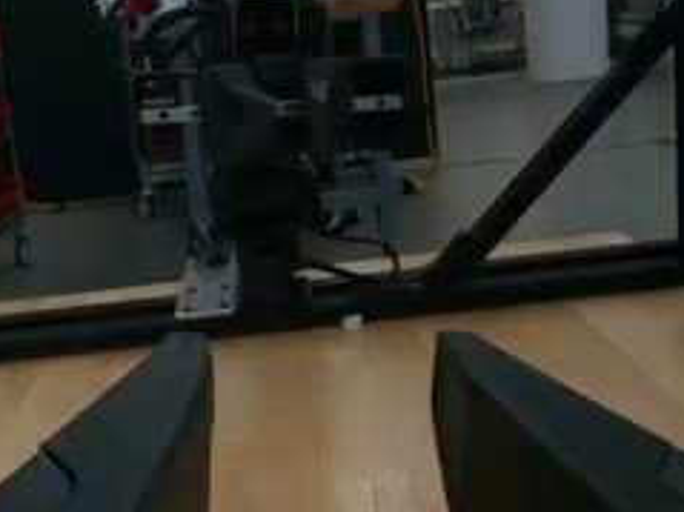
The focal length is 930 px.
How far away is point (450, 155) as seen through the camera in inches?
188.12

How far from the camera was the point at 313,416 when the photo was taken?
61.8 cm

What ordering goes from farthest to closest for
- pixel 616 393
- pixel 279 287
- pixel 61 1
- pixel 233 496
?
pixel 61 1 > pixel 279 287 > pixel 616 393 > pixel 233 496

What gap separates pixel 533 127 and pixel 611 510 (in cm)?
529.3

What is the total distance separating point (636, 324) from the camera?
731 mm

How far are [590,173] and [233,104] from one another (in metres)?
3.968

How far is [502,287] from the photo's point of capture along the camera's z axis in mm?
792

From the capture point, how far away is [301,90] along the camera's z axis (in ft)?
1.966

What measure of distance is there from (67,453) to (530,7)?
615.7cm

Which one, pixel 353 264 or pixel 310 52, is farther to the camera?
pixel 353 264

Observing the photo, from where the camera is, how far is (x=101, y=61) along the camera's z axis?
4181 millimetres

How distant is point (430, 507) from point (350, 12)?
2.332 meters

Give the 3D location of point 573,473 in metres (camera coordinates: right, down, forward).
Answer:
(0.018, 0.017, 0.075)

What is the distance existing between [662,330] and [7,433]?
481 mm

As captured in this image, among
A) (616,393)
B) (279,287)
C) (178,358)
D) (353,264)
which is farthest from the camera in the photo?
(353,264)

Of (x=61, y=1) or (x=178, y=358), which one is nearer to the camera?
(x=178, y=358)

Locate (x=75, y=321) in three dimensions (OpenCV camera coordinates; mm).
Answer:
(-238, 59, 812)

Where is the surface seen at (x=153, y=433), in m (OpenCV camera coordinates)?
(-0.016, 0.015, 0.078)

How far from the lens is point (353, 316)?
785 mm

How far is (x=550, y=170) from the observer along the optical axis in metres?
0.775

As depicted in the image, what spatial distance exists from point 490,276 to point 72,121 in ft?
12.244

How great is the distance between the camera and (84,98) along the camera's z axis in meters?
4.208

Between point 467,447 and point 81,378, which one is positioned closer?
point 467,447
